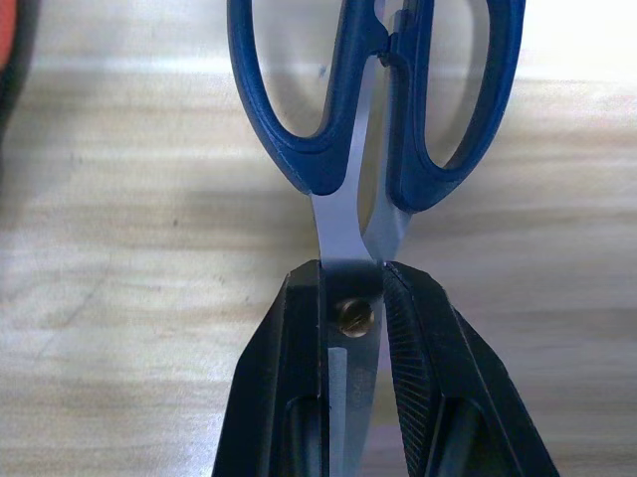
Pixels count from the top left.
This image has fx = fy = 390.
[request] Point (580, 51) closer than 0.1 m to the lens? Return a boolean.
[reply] False
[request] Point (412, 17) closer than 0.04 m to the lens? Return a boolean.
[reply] False
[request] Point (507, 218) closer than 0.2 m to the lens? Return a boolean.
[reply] True
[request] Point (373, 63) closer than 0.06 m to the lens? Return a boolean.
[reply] False
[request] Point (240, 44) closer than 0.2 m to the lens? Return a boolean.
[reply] True
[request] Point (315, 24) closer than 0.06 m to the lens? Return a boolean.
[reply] False
